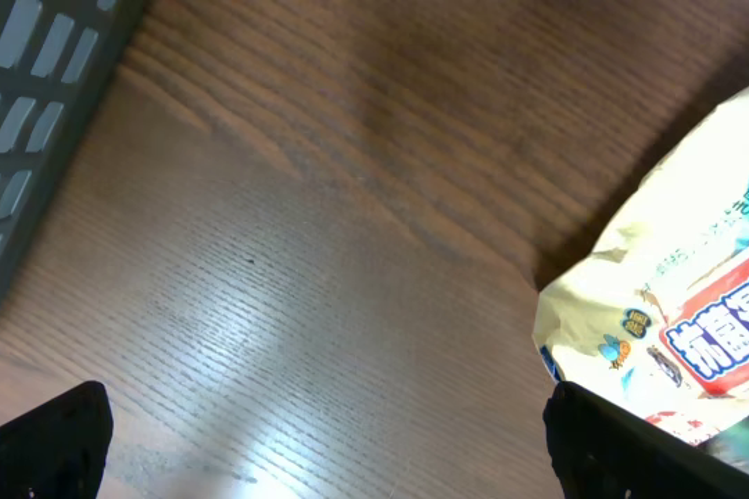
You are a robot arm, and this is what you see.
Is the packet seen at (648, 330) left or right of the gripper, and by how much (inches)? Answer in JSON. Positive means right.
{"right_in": 6.4}

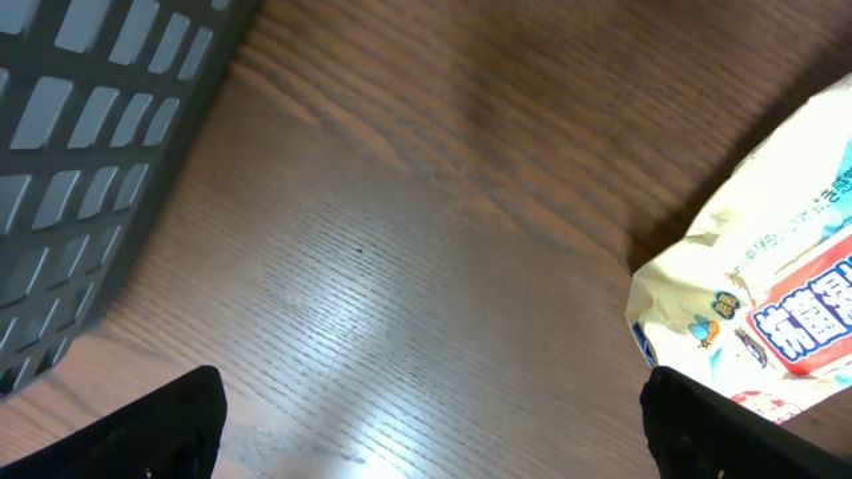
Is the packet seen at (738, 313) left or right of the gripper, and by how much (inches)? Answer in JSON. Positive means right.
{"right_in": 6.4}

